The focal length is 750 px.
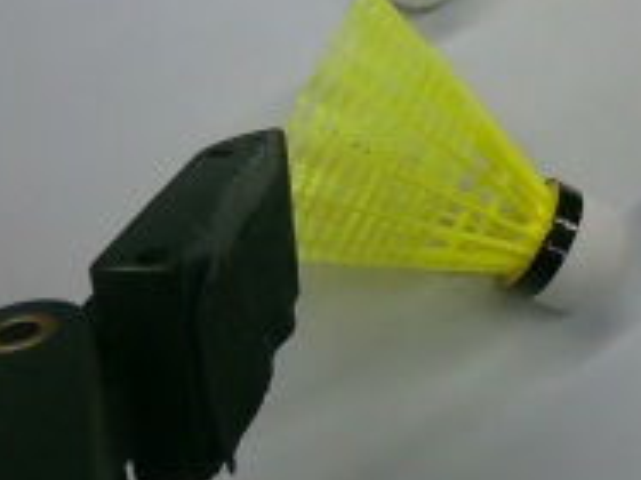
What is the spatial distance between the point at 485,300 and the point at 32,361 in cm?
11.8

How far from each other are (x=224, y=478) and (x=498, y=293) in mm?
72

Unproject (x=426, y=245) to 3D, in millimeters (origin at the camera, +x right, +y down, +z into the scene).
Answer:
(22, 1, 152)

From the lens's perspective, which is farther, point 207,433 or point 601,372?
point 601,372

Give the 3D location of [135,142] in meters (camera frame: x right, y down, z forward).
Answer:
(-0.046, -0.025, 0.201)

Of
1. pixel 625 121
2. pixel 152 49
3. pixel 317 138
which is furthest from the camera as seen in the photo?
pixel 152 49

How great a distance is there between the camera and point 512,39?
0.209 meters

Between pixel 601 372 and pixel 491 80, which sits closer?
pixel 601 372

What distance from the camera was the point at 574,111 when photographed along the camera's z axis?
0.196m

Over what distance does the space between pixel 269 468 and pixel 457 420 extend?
0.041 m

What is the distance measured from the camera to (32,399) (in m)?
0.071

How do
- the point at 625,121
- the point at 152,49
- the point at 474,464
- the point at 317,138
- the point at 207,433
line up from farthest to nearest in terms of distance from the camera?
the point at 152,49 > the point at 625,121 > the point at 474,464 > the point at 317,138 > the point at 207,433

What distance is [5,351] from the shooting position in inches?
3.06

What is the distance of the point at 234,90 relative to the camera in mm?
206

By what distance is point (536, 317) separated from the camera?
0.171 meters

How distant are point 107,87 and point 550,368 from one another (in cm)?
13.6

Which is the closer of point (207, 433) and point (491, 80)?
point (207, 433)

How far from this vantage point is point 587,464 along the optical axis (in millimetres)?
155

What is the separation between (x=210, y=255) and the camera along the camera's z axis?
8.1cm

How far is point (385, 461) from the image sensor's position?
0.159 meters

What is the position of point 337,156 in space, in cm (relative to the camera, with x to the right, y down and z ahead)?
(0.4, -1.5, 13.8)

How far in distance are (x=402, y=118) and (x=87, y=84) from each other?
0.104 metres

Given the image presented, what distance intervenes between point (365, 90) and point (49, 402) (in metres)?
0.086
